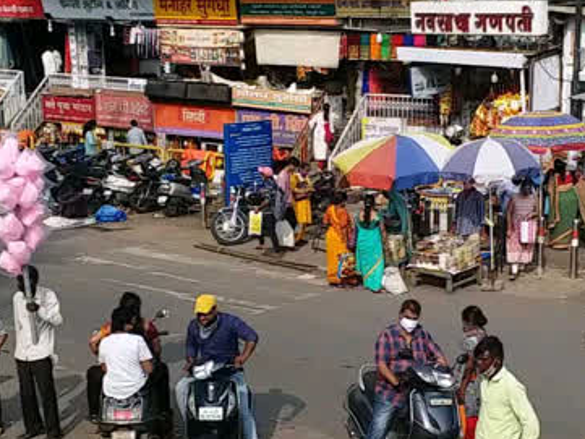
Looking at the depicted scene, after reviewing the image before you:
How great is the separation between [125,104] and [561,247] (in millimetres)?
13610

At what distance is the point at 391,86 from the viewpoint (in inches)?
957

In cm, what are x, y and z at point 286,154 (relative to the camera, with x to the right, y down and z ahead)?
(-14, -139, 2370)

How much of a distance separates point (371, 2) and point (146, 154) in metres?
5.82

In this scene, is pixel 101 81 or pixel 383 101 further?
pixel 101 81

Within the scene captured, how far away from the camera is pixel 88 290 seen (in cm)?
1598

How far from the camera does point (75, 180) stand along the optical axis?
21.7m

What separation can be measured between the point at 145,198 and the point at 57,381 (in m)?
9.84

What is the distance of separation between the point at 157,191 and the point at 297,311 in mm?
7760

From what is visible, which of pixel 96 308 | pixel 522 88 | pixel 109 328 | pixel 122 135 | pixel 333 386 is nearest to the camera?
pixel 109 328

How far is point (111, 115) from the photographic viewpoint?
28126 millimetres

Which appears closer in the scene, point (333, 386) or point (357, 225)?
point (333, 386)

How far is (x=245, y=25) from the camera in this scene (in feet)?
86.1

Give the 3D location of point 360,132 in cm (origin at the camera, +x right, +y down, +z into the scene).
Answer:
(146, -187, 2360)

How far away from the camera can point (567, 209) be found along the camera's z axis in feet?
57.0

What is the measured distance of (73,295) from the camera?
15685mm

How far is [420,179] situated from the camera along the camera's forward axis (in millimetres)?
15342

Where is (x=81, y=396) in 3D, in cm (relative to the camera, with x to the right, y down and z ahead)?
(-220, 184, 1152)

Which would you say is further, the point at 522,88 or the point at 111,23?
the point at 111,23

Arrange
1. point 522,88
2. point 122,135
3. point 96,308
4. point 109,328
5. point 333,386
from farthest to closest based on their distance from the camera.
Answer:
point 122,135, point 522,88, point 96,308, point 333,386, point 109,328

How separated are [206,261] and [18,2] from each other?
16.5 m

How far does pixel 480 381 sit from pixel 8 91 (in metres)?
25.7

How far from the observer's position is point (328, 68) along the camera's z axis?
2507 centimetres
